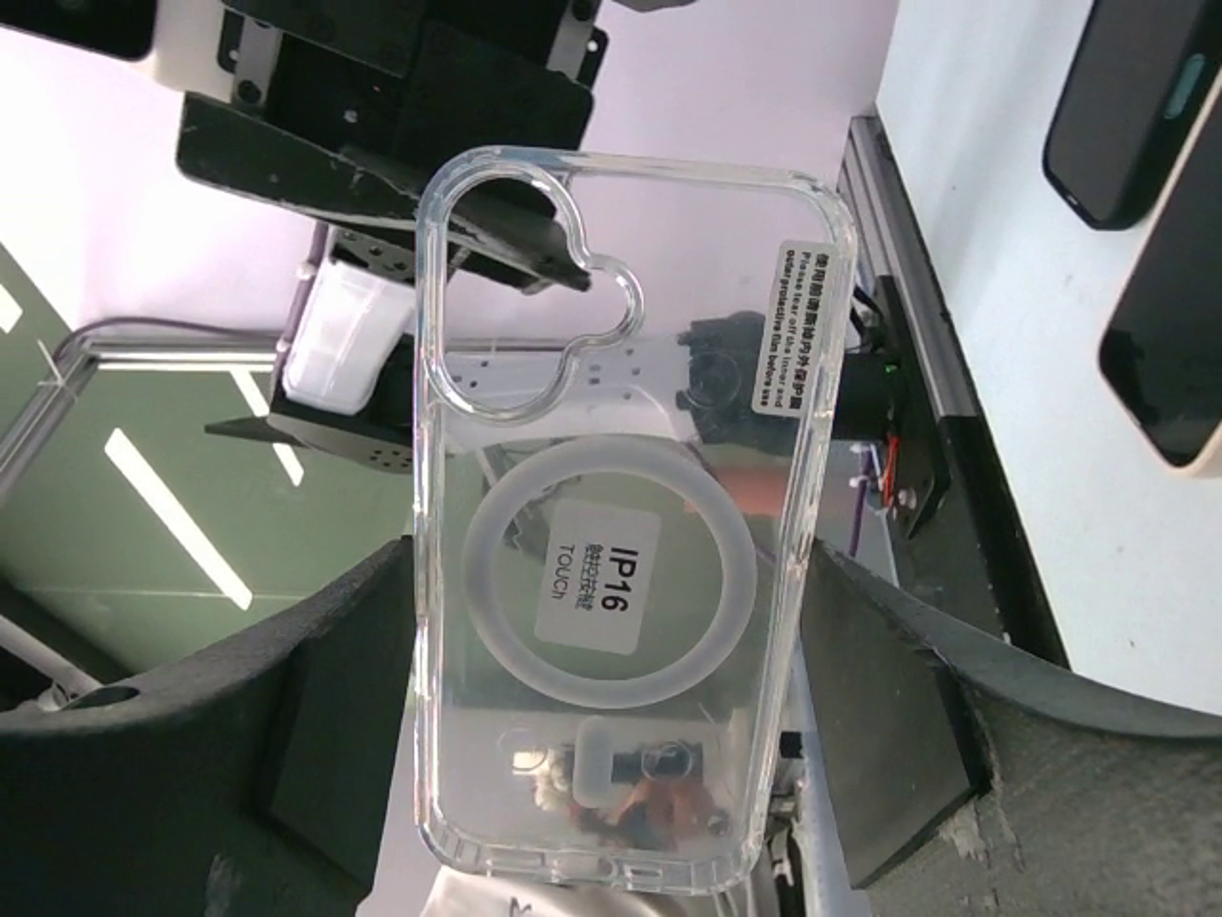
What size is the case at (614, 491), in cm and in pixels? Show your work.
Physical size ≈ 14.5 cm
Edge pixels: (580, 881), (643, 161)
Size in the image = √((643 − 580)² + (881 − 161)²) = 723 px
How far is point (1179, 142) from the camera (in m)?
0.25
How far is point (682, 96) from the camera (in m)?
0.68
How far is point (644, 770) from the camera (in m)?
0.16
